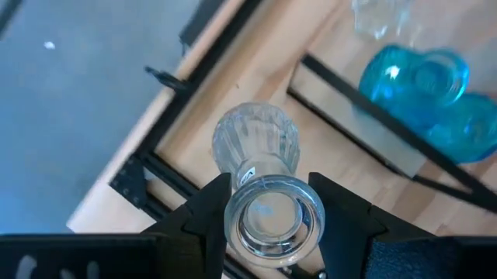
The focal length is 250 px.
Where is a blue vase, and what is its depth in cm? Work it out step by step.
Pixel: (413, 82)
Edges: (379, 52), (450, 103)
Size in pixels = √((450 − 379)² + (103 − 52)²) = 87 px
True size ≈ 7.7 cm
Distance = focal length × true size / size in pixels = 250 × 7.7 / 87 = 22.1 cm
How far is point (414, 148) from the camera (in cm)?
19.4
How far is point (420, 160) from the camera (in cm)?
31.7
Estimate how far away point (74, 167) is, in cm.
132.9
